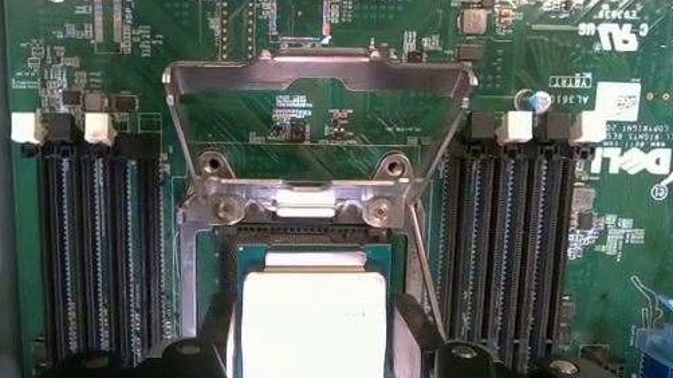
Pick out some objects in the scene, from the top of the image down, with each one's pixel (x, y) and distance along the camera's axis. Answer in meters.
- black chip: [464, 52]; 0.155 m
- black chip: [69, 97]; 0.160 m
- black chip: [118, 103]; 0.159 m
- black memory slot: [518, 168]; 0.156 m
- black memory slot: [503, 182]; 0.157 m
- black memory slot: [538, 188]; 0.157 m
- metal CPU socket bracket: [215, 197]; 0.158 m
- silver screw: [225, 209]; 0.157 m
- silver screw: [378, 211]; 0.157 m
- black chip: [585, 220]; 0.162 m
- black memory slot: [481, 268]; 0.162 m
- black memory slot: [121, 300]; 0.166 m

